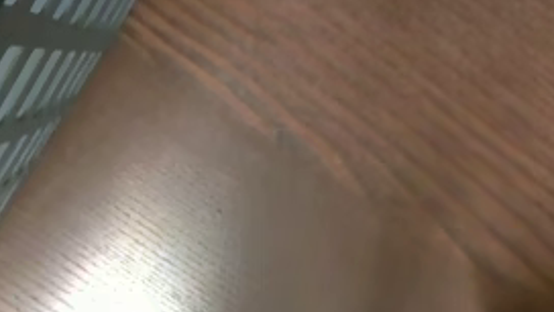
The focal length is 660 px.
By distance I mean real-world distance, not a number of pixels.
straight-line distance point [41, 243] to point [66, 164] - 48 millimetres
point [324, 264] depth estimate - 379 millimetres
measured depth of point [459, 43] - 371 millimetres
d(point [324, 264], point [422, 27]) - 143 millimetres
